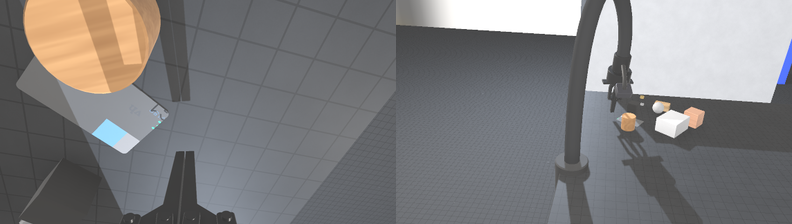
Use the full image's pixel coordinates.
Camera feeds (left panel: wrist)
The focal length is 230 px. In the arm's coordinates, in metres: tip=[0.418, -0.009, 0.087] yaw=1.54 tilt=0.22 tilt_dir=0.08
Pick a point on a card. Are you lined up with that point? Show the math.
Card: at (96, 111)
Where the gripper would land: (186, 136)
Error right in the picture ≈ -0.061 m
Error up in the picture ≈ 0.026 m
Picture right, in the arm's axes = (cos(yaw), sin(yaw)) = (cos(1.54), sin(1.54)) = (0.031, 1.000)
Picture up, in the arm's axes = (-sin(yaw), cos(yaw)) = (-1.000, 0.031)
Move = error right × picture right + error up × picture up = -0.061 × (0.031, 1.000) + 0.026 × (-1.000, 0.031) = (-0.028, -0.060) m
Goal = tip + move = (0.418, -0.009) + (-0.028, -0.060) = (0.390, -0.069) m
Length of the move = √((-0.028)² + (-0.060)²) = 0.066 m
Lined up (within 0.02 m)? 0.066 ≥ 0.02, so no
